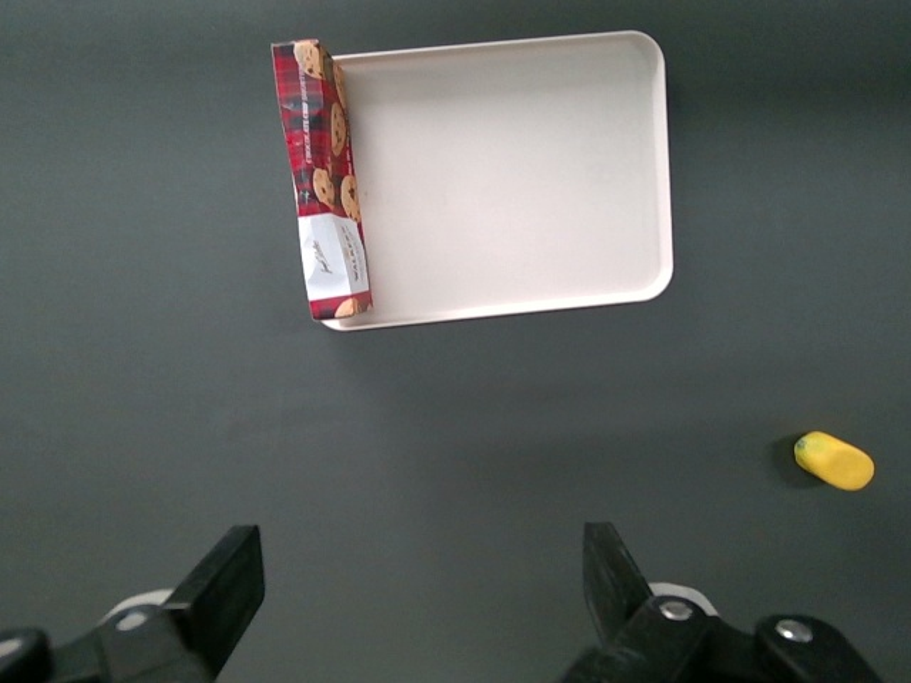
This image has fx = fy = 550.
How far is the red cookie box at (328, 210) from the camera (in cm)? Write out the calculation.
Actual span ≈ 22.5 cm
Opposite edges: (303, 40), (344, 316)
Span in the image = √((344 − 303)² + (316 − 40)²) = 279 px
Distance from the camera = focal length × actual span / span in the image = 550 × 22.5 / 279 = 44.4 cm
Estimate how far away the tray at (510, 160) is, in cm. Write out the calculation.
Actual span ≈ 31.0 cm
Opposite edges: (359, 192), (667, 165)
Span in the image = √((667 − 359)² + (192 − 165)²) = 309 px
Distance from the camera = focal length × actual span / span in the image = 550 × 31.0 / 309 = 55.2 cm
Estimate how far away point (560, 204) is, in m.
0.558
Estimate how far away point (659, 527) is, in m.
0.612
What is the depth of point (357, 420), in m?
0.584
